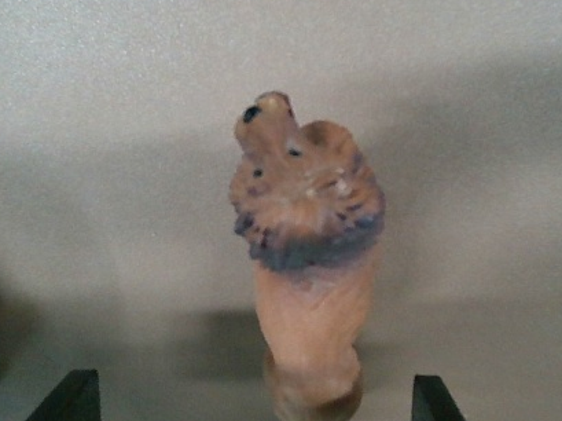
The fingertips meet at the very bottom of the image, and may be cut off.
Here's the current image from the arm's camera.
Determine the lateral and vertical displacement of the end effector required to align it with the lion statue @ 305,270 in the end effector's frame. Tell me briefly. Adjust 0.014 metres right and 0.053 metres up.
